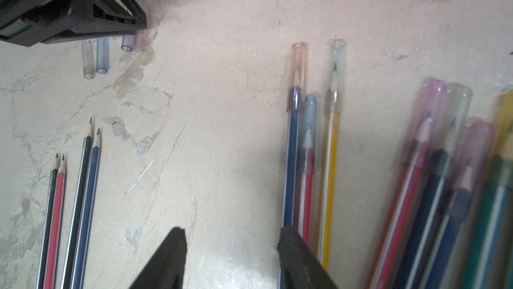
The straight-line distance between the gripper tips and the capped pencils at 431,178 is 10.7 centimeters.
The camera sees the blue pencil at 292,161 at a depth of 14.2 centimeters.
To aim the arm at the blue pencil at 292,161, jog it 3.8 centimeters right and 0.2 centimeters up.
